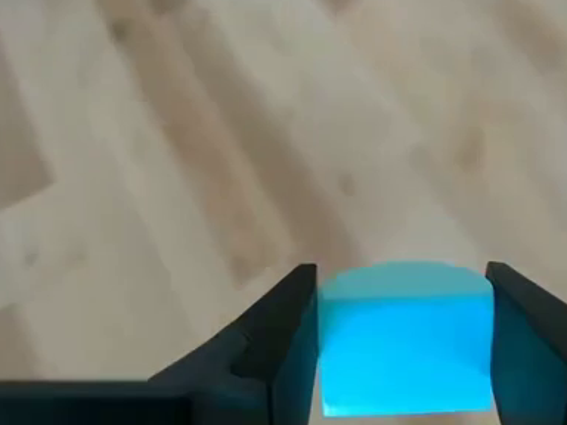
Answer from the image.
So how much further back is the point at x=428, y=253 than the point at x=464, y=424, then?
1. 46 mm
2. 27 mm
1

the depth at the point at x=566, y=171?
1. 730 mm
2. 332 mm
2

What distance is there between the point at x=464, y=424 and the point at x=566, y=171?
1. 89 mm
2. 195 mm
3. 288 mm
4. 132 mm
2

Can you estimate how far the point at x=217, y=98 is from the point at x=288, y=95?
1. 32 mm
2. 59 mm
2

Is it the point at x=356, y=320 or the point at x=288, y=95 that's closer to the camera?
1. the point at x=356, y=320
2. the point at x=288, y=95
1

